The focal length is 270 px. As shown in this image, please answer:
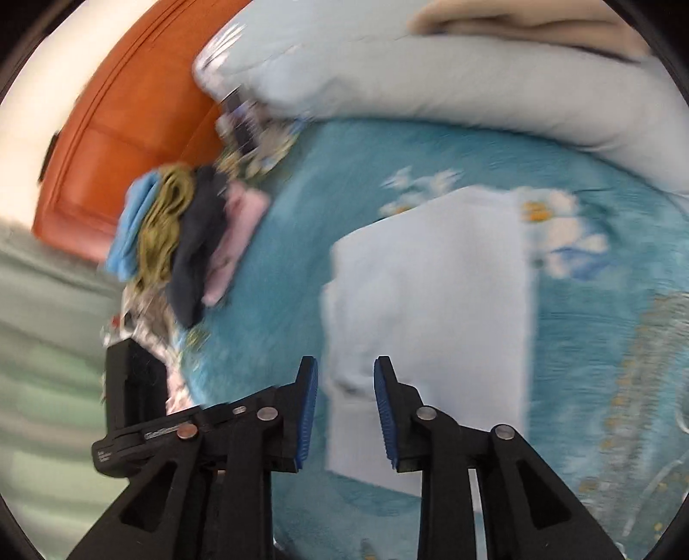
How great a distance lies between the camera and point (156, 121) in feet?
1.726

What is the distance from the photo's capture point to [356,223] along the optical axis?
284mm

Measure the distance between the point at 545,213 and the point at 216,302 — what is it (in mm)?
482

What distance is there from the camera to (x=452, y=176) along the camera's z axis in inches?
8.87

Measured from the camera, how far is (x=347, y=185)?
0.308 metres

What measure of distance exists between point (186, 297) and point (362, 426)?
289 millimetres

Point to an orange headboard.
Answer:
(120, 120)

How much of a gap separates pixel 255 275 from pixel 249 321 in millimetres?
69

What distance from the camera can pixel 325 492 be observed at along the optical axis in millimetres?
229

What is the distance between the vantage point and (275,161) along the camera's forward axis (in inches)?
17.27

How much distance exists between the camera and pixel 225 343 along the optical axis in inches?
15.48

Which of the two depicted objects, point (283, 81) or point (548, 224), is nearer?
point (548, 224)

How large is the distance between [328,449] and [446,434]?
0.708 feet

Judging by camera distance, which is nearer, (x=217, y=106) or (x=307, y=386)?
(x=307, y=386)

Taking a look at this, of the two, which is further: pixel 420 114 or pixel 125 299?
pixel 125 299

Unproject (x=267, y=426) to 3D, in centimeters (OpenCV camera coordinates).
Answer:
(-2.2, 3.8, 7.0)

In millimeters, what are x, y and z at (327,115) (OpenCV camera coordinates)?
(-27, -306, 370)

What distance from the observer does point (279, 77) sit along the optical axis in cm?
34.7
